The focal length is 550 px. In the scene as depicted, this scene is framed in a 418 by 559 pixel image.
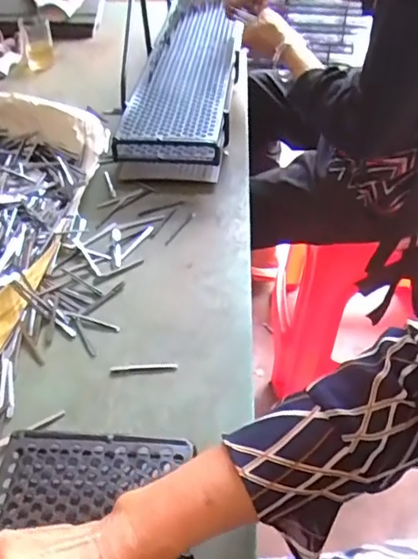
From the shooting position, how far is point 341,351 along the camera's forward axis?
1.379m

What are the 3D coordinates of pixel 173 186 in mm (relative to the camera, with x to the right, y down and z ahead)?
(-52, -134, 788)

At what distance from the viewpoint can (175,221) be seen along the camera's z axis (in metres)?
0.738

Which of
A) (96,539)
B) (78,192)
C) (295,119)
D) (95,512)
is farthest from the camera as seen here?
(295,119)

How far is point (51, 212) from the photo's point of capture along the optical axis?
721mm

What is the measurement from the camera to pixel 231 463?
33.7 centimetres

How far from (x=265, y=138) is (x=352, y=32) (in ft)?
4.079

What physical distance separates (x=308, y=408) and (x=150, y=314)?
0.305 m

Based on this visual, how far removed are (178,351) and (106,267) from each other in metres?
0.160

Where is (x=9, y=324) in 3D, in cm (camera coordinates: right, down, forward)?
(-21.8, 4.9, 59.4)

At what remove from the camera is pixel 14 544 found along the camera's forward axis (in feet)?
0.950

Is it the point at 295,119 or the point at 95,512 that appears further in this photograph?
the point at 295,119

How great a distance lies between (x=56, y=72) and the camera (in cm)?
104.2

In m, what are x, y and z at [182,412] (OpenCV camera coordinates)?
(-0.025, 0.127, 0.529)

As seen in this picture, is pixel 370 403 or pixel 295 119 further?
pixel 295 119

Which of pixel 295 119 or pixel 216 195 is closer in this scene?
pixel 216 195

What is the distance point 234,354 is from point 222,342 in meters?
0.019

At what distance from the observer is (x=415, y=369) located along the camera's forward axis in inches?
13.46

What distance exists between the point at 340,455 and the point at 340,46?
7.560 ft

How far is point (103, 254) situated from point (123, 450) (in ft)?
1.051

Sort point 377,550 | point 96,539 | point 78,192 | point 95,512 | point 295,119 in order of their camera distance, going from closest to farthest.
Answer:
point 96,539 → point 95,512 → point 377,550 → point 78,192 → point 295,119

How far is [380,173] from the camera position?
798mm

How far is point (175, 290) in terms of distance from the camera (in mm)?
656
